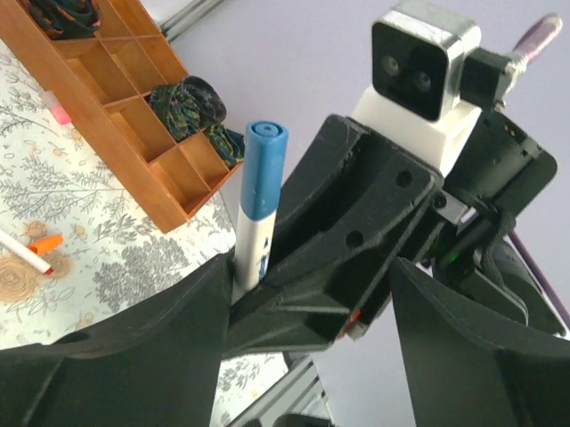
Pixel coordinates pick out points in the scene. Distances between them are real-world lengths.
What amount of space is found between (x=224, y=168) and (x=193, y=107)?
0.362 feet

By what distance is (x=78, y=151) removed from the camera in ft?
1.603

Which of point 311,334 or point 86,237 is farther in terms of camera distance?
point 86,237

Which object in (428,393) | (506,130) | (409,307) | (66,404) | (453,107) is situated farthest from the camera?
(506,130)

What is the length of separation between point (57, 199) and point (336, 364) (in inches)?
20.87

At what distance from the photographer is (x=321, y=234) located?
16.2 centimetres

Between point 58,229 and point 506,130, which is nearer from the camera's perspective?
point 506,130

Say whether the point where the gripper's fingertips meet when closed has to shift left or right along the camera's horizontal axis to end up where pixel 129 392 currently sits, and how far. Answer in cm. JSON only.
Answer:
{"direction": "left", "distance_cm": 3.9}

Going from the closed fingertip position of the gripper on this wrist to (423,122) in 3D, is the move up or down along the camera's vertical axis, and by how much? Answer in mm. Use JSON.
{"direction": "up", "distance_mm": 64}

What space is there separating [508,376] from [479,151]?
0.619 ft

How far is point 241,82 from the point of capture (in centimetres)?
78.4

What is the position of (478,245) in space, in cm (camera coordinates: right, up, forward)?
(12.5, -2.1, 23.5)

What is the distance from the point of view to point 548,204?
0.550 meters

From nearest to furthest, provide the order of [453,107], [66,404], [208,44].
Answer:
[66,404], [453,107], [208,44]

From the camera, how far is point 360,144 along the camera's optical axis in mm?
177

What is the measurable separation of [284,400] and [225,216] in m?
0.325

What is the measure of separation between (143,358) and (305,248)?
3.65 inches

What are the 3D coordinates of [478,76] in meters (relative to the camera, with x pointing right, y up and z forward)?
(0.082, 0.058, 0.154)

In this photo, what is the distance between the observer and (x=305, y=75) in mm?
723

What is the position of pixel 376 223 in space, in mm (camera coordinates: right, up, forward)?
(38, -4, 158)

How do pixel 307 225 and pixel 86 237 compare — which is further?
pixel 86 237

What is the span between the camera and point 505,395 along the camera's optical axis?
0.058 meters

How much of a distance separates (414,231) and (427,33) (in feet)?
0.285

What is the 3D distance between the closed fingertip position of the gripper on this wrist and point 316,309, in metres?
0.034

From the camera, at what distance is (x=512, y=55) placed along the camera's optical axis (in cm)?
15.5

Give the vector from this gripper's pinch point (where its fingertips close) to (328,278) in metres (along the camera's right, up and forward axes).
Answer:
(0.009, -0.010, 0.031)

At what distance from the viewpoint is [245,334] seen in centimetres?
15.4
